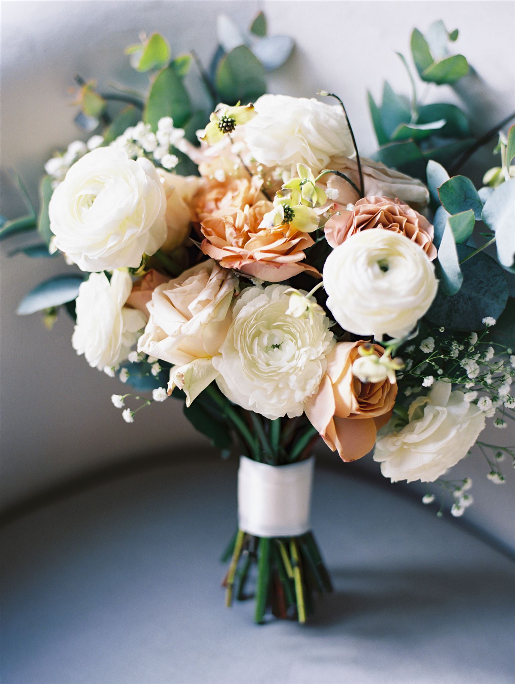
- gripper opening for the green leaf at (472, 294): 4 centimetres
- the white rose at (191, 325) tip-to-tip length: 7 centimetres
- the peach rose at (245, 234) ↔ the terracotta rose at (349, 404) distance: 11 centimetres
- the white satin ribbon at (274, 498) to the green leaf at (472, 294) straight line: 18 centimetres
